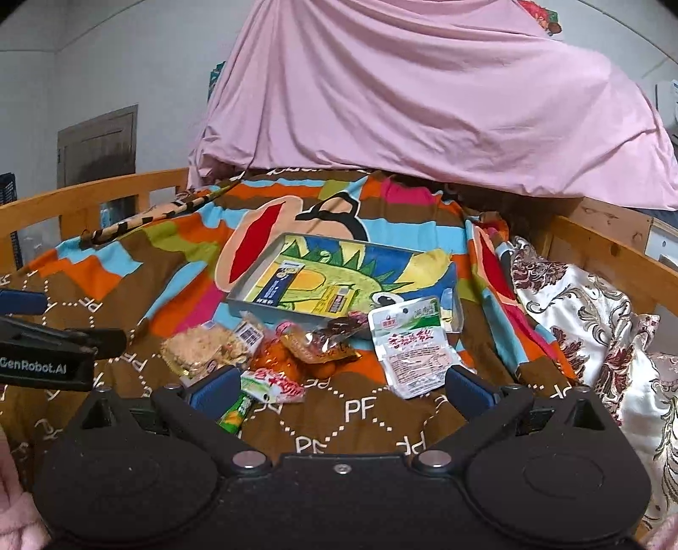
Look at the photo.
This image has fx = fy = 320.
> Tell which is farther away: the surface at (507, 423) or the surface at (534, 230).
Farther: the surface at (534, 230)
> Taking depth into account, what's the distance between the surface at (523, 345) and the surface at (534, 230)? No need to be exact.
About 62 cm apart.
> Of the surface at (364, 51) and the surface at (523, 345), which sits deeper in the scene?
The surface at (364, 51) is more distant.
